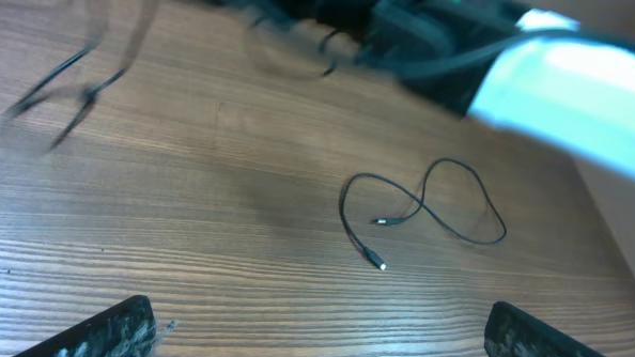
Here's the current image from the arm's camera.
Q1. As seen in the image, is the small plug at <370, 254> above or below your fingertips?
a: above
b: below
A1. a: above

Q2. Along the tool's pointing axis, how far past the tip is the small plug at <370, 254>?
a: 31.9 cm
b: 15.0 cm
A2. a: 31.9 cm

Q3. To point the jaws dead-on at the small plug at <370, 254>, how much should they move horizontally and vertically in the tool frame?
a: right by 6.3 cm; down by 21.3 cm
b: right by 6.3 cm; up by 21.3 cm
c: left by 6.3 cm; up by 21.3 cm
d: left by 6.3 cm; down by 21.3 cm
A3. a: right by 6.3 cm; down by 21.3 cm

